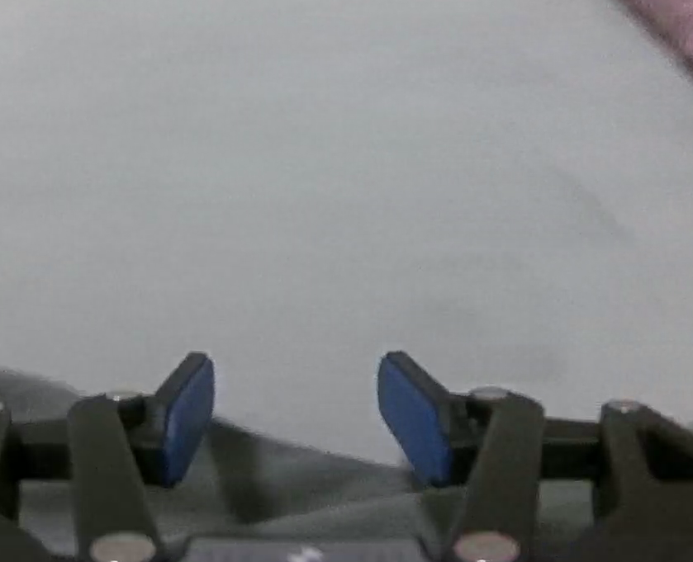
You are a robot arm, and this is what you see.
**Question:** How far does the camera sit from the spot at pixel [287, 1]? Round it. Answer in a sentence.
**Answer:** It's 41 cm away.

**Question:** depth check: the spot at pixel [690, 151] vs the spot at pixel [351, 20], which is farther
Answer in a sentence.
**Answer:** I think the spot at pixel [351, 20].

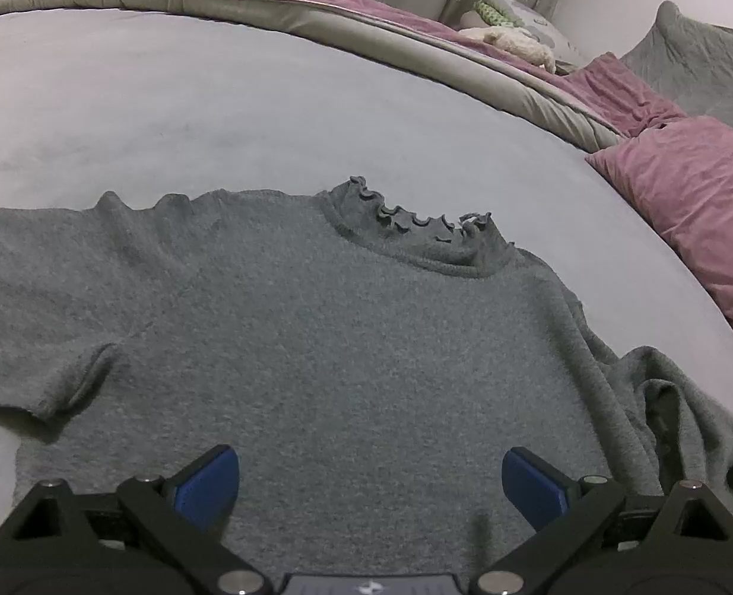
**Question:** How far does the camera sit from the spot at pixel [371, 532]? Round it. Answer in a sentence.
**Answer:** It's 15 cm away.

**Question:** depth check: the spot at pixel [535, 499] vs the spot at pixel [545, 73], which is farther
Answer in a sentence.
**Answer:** I think the spot at pixel [545, 73].

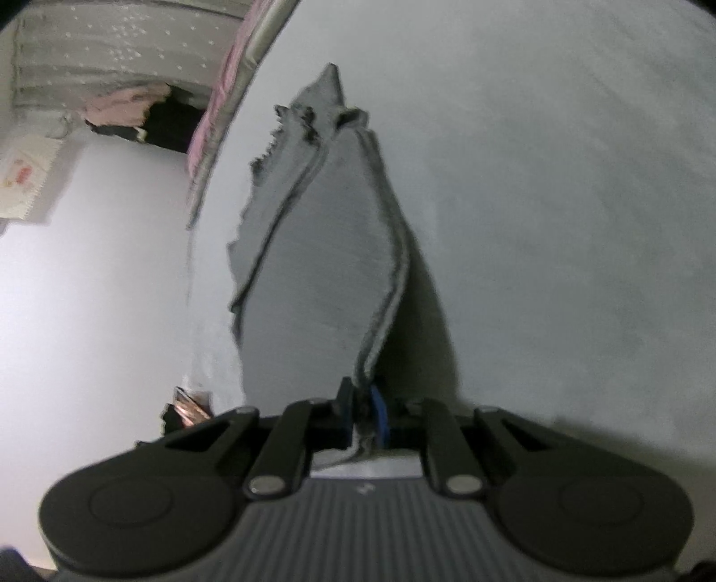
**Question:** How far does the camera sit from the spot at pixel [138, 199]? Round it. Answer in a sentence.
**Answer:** It's 191 cm away.

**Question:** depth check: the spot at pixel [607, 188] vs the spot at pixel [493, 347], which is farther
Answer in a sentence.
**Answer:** I think the spot at pixel [493, 347].

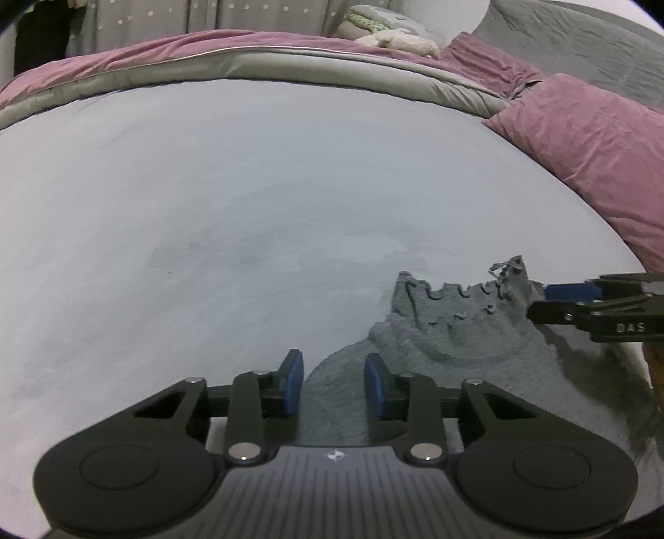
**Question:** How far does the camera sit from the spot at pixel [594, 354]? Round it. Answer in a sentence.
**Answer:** It's 19 cm away.

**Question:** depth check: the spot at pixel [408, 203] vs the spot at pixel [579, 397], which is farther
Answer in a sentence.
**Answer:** I think the spot at pixel [408, 203].

